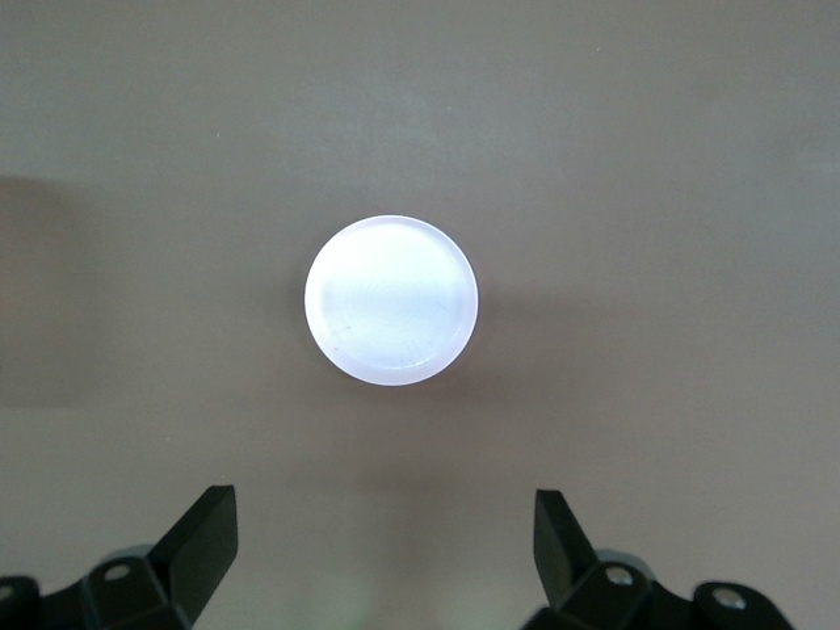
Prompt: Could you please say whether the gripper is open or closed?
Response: The gripper is open.

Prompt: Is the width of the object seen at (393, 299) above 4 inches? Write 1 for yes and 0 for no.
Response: 1

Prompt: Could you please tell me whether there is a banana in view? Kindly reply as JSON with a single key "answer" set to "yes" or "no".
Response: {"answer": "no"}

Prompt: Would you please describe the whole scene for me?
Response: A bright white, round object sits near the middle of a plain greyish-beige surface with some soft shadows on it. Two black gripper fingers reach in from the lower left and lower right corners. Nothing else stands out in the view.

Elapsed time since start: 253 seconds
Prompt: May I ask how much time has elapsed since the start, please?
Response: 253 seconds

